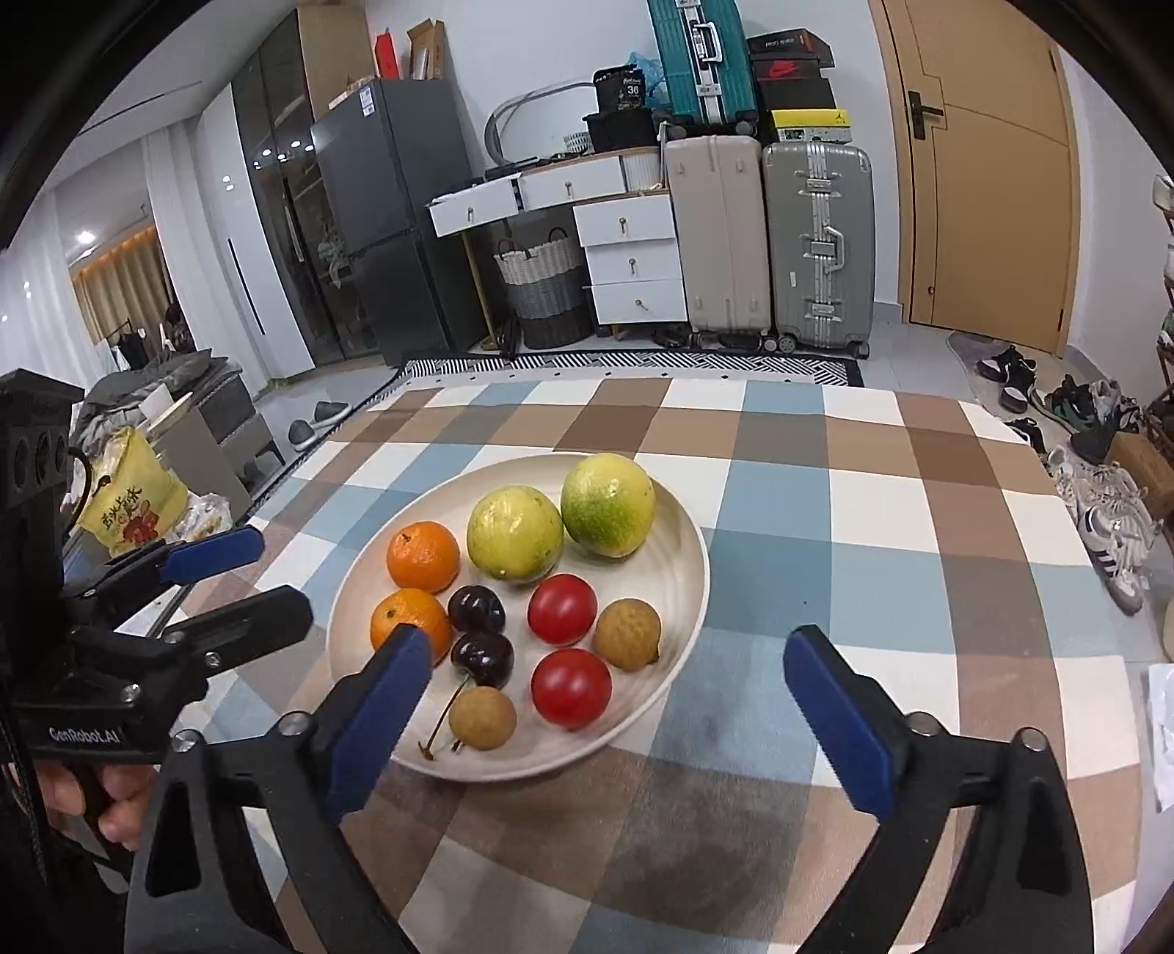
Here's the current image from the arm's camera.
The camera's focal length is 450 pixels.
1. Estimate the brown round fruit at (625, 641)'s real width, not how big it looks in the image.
2.9 cm
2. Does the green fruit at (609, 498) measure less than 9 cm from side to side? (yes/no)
yes
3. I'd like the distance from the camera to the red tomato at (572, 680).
17.4 cm
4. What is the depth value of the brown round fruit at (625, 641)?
19.4 cm
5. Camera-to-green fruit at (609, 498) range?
23.6 cm
